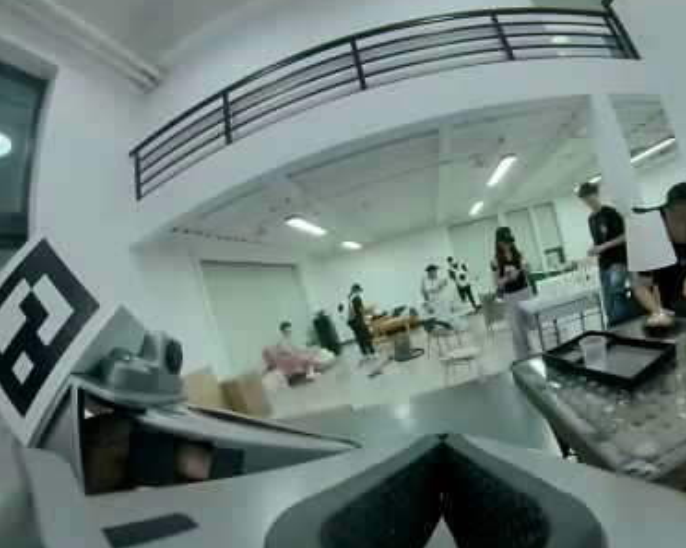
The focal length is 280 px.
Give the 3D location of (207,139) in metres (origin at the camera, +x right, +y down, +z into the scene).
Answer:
(-1.598, -1.504, 3.140)

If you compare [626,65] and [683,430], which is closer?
[683,430]

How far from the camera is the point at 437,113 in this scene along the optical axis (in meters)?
2.200

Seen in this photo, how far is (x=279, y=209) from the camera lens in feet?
14.033

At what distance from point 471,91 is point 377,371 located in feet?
12.560

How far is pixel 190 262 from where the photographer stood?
4.329 m

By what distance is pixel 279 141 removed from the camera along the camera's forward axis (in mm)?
2678

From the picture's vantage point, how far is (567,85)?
1.802 metres

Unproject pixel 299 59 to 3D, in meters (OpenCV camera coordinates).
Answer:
(-0.601, -2.273, 2.775)

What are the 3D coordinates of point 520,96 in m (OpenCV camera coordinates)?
(1.454, -1.665, 1.956)

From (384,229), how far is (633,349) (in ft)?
15.658

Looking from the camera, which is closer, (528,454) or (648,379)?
(528,454)

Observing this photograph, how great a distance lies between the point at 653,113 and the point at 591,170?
63.31 inches

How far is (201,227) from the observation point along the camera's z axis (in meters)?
4.255

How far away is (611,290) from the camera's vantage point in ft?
5.489

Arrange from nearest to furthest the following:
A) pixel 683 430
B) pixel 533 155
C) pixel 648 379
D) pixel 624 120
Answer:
pixel 683 430, pixel 648 379, pixel 624 120, pixel 533 155

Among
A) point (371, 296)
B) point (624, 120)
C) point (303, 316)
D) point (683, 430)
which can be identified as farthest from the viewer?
point (303, 316)

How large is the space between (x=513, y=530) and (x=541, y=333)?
2573 millimetres

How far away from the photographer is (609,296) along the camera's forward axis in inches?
67.06

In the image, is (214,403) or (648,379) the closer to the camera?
(648,379)

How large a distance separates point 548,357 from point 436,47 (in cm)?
311.2

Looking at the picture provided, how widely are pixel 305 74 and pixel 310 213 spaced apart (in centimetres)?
201.3

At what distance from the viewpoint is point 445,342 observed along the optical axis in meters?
4.126
